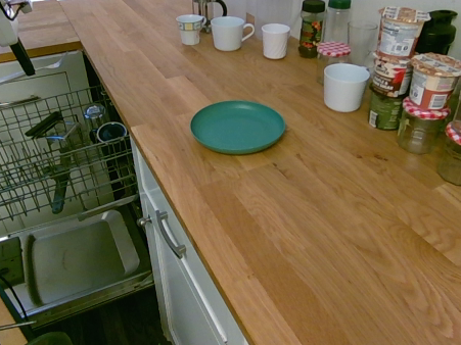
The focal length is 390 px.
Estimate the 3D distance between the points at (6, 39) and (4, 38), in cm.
0.4
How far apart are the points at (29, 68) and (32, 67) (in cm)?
0.7
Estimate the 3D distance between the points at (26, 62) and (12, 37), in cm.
12.2
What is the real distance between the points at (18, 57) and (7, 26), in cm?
12.5
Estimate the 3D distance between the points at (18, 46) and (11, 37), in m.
0.090
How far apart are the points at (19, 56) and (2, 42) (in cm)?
10.3
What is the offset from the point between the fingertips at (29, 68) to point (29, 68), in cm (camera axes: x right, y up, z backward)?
0.5, -0.1, 0.9
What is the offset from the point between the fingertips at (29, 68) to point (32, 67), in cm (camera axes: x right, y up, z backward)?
1.1, 0.1, 0.7
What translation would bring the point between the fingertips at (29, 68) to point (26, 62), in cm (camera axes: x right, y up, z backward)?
0.4, 1.1, 2.1
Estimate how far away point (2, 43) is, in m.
0.842
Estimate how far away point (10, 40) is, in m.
0.845
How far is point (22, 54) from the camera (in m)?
0.940
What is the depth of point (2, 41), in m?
0.837
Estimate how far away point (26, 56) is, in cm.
94.6
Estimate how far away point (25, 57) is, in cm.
94.7
